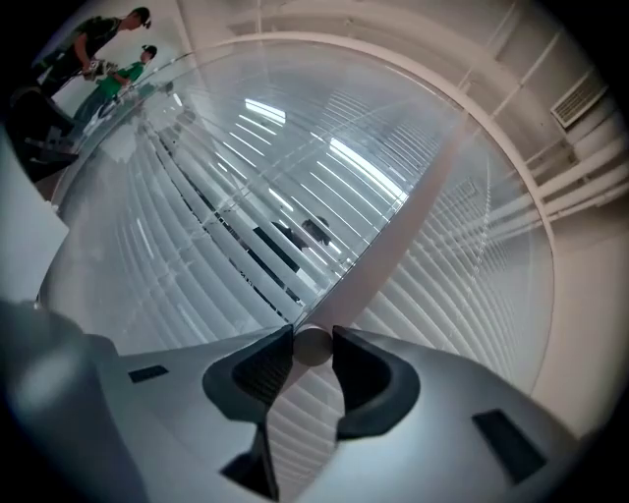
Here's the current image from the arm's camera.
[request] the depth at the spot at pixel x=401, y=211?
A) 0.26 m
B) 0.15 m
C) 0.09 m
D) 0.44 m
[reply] B
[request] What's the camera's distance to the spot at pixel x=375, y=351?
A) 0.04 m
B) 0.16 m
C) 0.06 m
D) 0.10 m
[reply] C
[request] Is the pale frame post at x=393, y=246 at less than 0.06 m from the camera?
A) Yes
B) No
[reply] B
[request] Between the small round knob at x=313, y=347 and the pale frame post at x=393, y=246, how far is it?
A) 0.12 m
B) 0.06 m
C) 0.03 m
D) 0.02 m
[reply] A
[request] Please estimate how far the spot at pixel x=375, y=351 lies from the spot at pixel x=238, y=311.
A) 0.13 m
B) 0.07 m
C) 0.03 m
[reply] A
